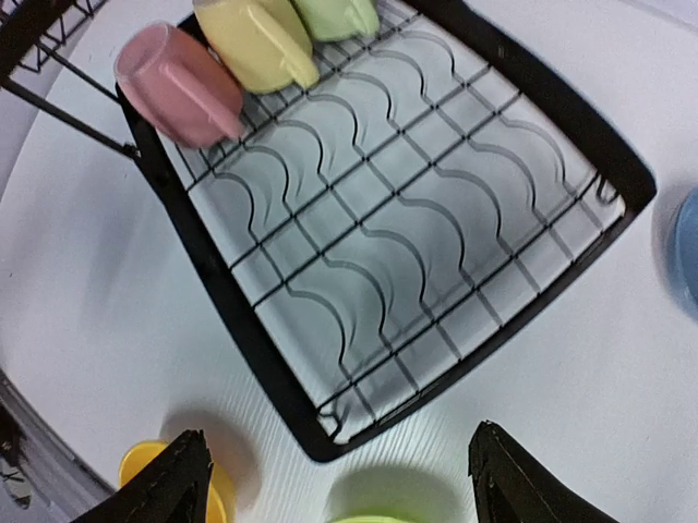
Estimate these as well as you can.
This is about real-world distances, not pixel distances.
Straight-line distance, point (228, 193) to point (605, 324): 328 mm.
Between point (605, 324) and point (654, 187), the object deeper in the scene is point (605, 324).
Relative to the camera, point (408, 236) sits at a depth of 268 mm.
